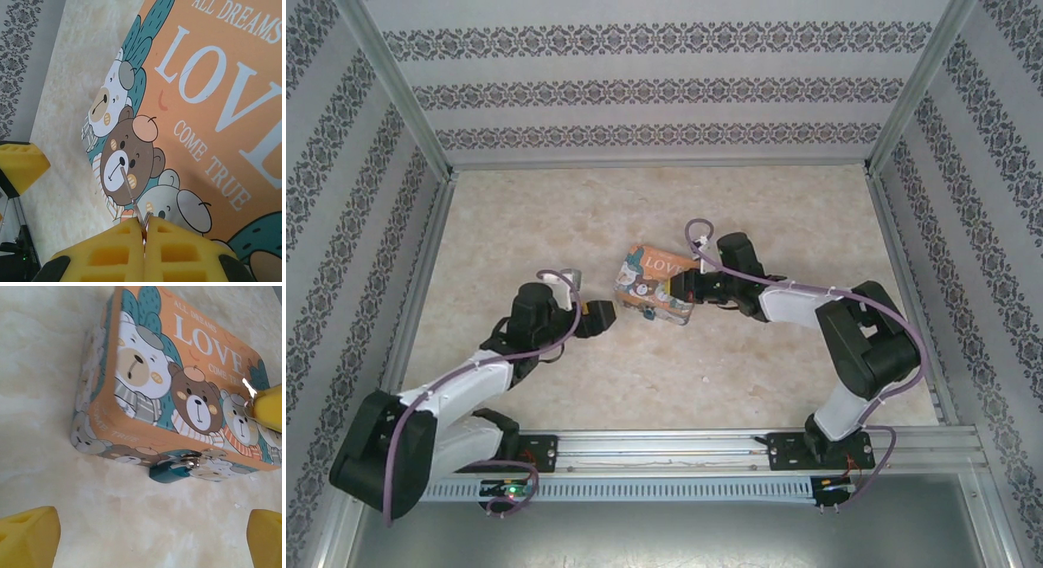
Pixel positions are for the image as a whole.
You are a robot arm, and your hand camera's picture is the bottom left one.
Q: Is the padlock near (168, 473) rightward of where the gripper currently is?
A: Yes
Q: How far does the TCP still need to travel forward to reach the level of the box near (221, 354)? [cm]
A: 15.9cm
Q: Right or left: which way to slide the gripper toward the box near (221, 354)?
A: Right
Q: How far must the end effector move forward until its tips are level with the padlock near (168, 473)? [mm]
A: 97mm
